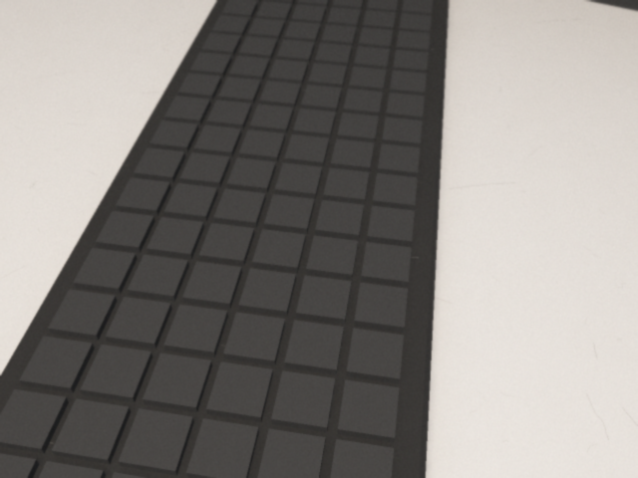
How far away from the viewer does the surface at (x=111, y=217) sit, in cm? I'd estimate 23.8 cm.
how far apart the surface at (x=281, y=33) and the surface at (x=395, y=192)
(Unit: cm) The distance is about 13.4 cm.
What's the distance to the surface at (x=49, y=460) from the camera position, in cm? Roughly 17.7 cm from the viewpoint.
